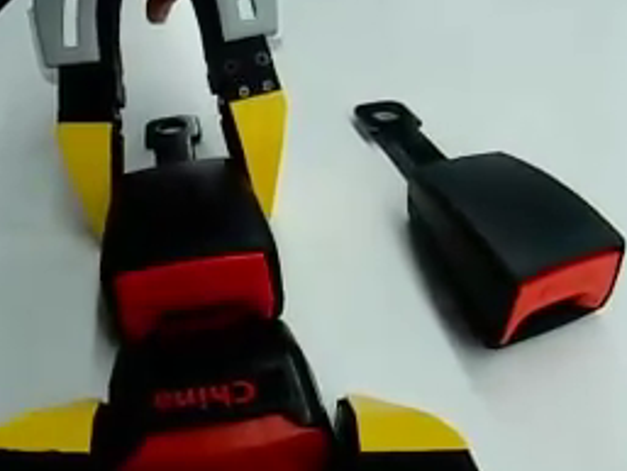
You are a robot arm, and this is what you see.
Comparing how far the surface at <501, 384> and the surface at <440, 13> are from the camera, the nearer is the surface at <501, 384>.
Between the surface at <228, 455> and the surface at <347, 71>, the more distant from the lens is the surface at <347, 71>.
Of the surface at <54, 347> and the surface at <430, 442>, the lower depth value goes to the surface at <430, 442>.
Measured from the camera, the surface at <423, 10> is 43.2 centimetres away.
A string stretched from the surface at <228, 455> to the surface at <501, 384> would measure 8.4 centimetres.
